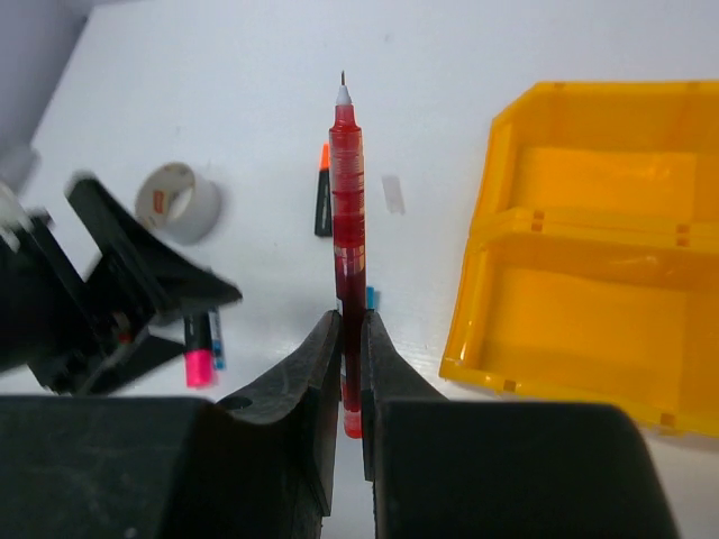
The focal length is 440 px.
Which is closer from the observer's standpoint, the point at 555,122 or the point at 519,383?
the point at 519,383

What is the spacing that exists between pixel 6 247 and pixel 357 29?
1.477ft

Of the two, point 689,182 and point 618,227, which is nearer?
point 618,227

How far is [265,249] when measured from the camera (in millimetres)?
474

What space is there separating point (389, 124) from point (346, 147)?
380 mm

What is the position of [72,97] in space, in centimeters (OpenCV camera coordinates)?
(-47.3, -27.0, 69.3)

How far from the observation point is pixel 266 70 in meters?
0.567

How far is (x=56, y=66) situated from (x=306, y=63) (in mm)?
528

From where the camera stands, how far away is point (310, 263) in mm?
451

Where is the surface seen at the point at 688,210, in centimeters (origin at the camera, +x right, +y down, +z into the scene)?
(25.7, -4.5, 35.1)

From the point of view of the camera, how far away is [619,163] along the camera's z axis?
379 mm

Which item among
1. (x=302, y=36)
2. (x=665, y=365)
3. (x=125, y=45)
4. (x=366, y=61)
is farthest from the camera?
(x=125, y=45)

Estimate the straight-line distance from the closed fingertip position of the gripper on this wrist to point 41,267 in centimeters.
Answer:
19.4

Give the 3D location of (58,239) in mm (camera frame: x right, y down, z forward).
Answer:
(-421, -36, 592)

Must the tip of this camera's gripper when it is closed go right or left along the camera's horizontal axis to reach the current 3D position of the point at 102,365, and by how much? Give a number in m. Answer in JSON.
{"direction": "left", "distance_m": 0.142}

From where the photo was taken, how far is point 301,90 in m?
0.535

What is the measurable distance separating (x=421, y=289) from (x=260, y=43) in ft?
1.374

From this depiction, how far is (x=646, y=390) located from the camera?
320mm

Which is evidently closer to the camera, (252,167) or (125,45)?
(252,167)

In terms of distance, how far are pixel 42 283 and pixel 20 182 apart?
0.571m

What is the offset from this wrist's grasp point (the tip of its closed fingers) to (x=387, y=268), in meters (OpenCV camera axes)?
(0.023, -0.017, 0.273)

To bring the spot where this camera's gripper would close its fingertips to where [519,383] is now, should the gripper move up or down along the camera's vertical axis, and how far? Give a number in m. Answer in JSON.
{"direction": "down", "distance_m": 0.056}

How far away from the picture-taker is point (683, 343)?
32.2 centimetres

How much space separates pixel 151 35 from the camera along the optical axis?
67.8cm

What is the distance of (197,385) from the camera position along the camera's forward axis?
1.435 feet

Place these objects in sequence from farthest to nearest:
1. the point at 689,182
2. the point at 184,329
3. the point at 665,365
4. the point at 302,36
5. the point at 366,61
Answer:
the point at 302,36, the point at 366,61, the point at 184,329, the point at 689,182, the point at 665,365

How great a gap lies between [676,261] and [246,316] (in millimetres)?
375
